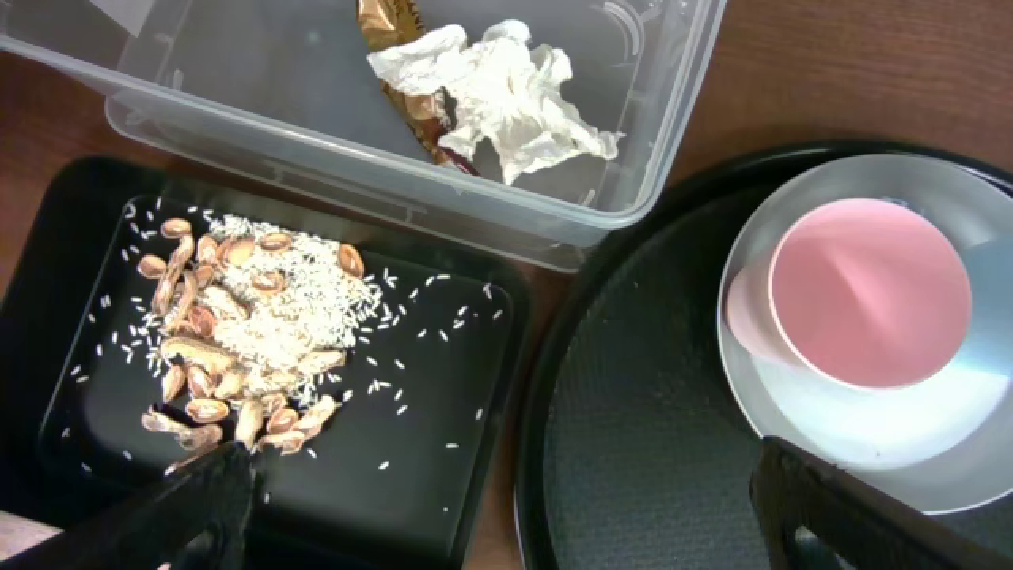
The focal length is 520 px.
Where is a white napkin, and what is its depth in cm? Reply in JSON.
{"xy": [500, 79], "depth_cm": 26.9}
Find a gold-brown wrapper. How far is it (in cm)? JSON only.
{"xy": [382, 26], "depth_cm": 30.1}
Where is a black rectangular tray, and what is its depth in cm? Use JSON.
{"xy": [353, 515], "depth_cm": 28.0}
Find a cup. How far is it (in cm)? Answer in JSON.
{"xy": [849, 306], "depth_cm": 24.6}
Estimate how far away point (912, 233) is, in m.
0.207
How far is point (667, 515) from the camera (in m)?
0.275
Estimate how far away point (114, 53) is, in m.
0.293
